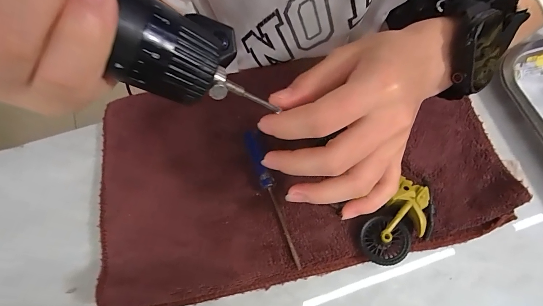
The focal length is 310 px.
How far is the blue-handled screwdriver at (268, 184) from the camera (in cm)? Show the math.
Edge pixels: (255, 129), (298, 269)
True size parallel to the image plane ≈ 12.1 cm
Size in the image = √((298 − 255)² + (269 − 129)²) = 146 px
Depth = focal length × true size / size in the image = 310 × 12.1 / 146 = 25.7 cm
